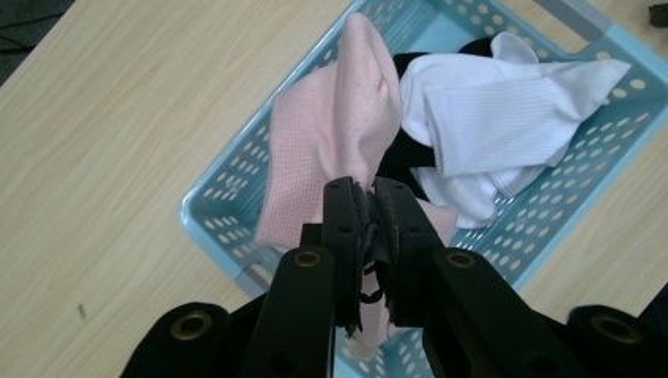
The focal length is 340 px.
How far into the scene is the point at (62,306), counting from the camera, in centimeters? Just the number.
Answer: 32.9
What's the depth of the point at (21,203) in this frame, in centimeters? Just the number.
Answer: 33.7
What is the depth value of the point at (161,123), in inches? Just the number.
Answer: 13.1
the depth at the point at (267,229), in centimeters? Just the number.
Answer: 14.9
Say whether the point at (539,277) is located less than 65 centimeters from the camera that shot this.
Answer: Yes.
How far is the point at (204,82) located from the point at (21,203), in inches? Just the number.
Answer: 8.6
